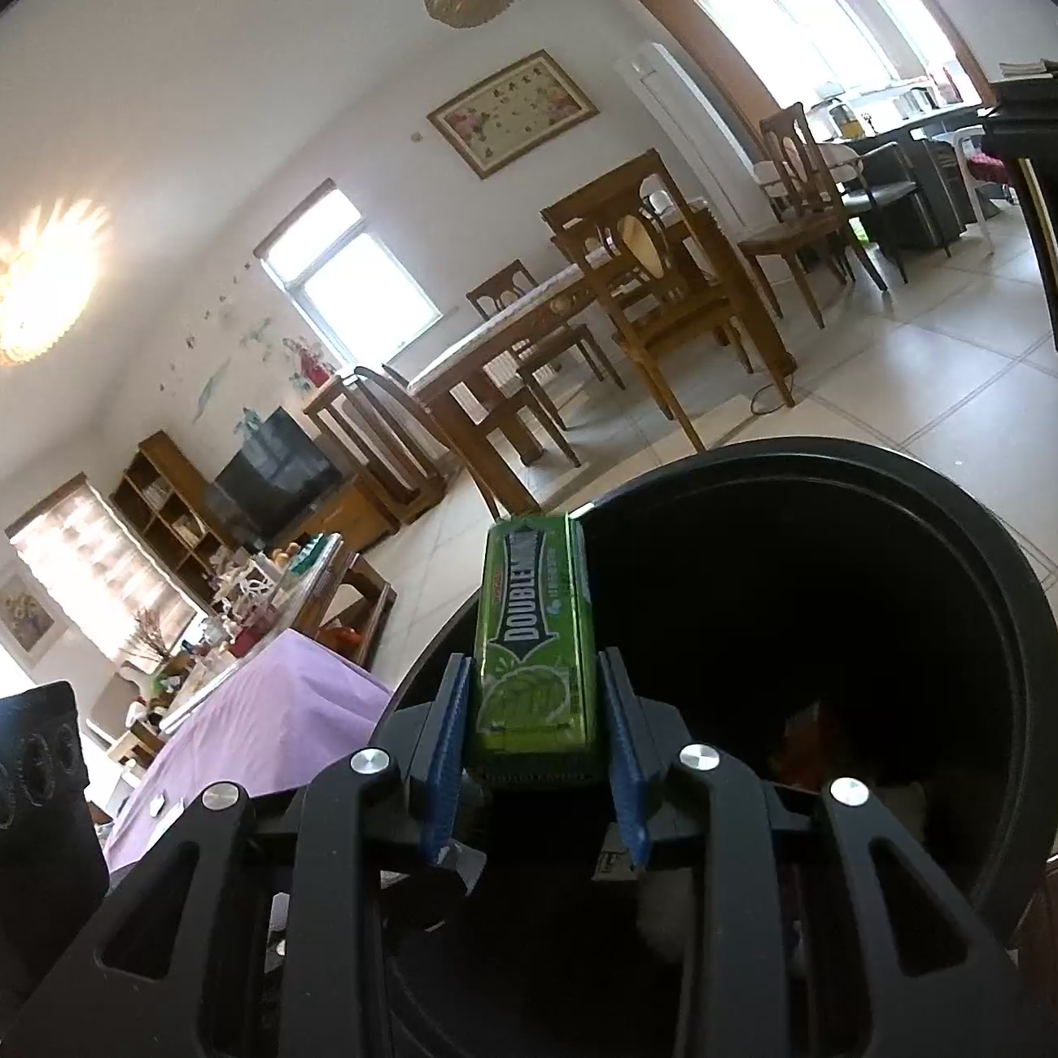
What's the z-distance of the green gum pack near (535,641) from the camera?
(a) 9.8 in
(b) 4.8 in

b

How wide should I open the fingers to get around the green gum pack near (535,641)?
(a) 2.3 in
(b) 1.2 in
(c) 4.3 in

b

